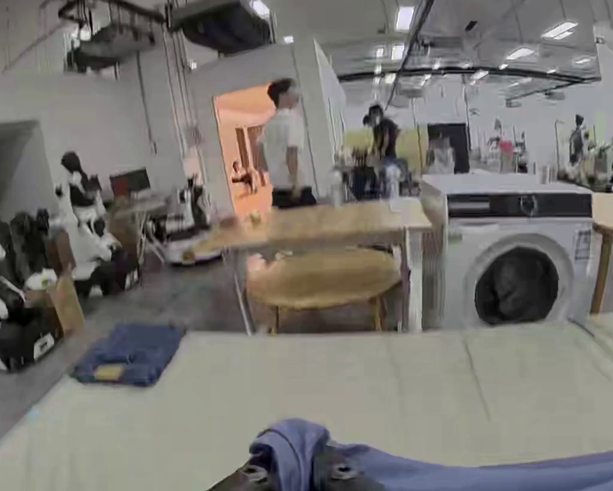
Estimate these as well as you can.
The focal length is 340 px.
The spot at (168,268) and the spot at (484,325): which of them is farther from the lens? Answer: spot at (168,268)
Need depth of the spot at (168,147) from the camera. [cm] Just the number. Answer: 544
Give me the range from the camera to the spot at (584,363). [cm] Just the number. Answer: 53
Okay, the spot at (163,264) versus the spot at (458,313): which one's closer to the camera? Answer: spot at (458,313)
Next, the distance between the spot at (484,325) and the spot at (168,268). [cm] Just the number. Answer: 343
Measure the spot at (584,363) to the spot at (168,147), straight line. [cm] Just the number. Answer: 603
